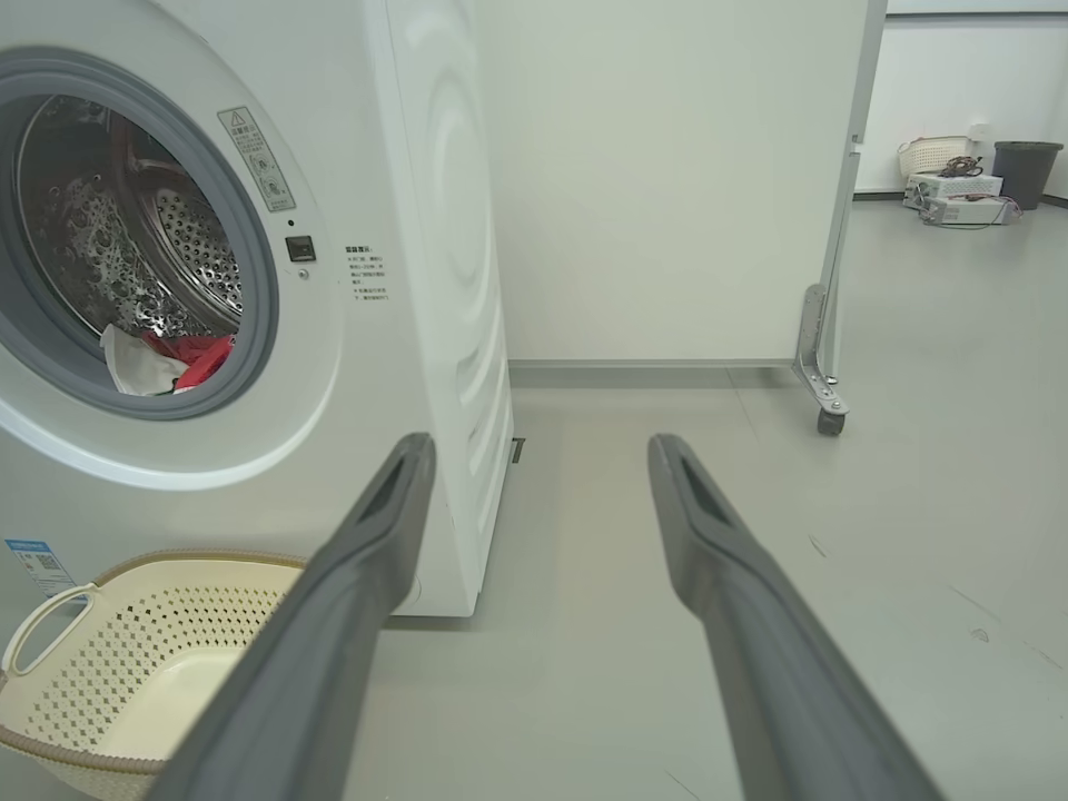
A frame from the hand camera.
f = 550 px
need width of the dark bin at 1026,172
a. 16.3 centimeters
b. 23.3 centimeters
b. 23.3 centimeters

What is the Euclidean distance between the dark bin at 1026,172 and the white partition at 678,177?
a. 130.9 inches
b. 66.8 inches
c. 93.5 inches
c. 93.5 inches

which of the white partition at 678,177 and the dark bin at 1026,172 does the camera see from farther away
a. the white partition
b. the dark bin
b. the dark bin

